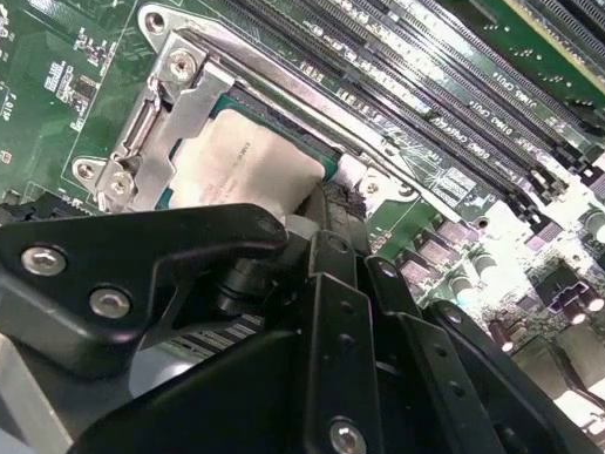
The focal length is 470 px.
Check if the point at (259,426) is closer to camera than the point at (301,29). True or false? true
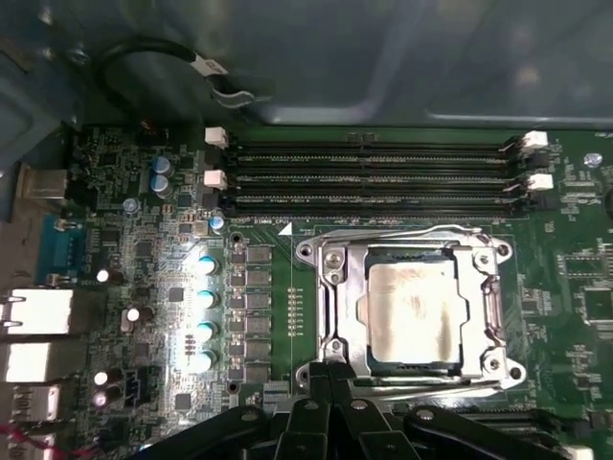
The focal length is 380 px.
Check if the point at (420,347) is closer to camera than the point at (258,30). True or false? false
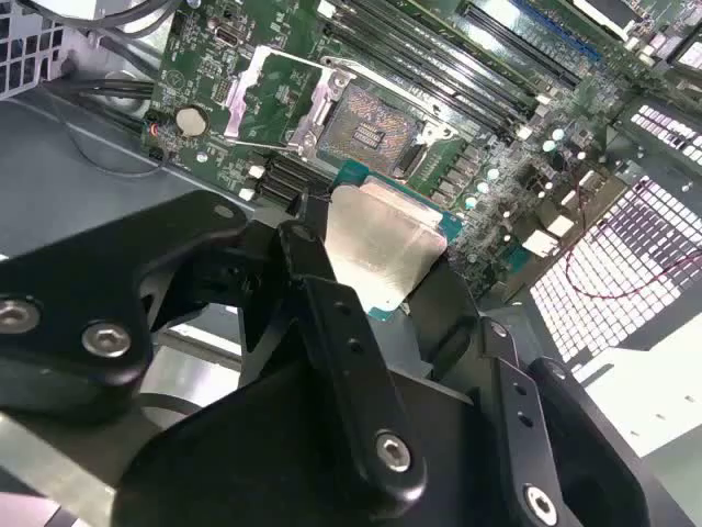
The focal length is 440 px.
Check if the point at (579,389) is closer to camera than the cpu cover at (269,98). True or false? true
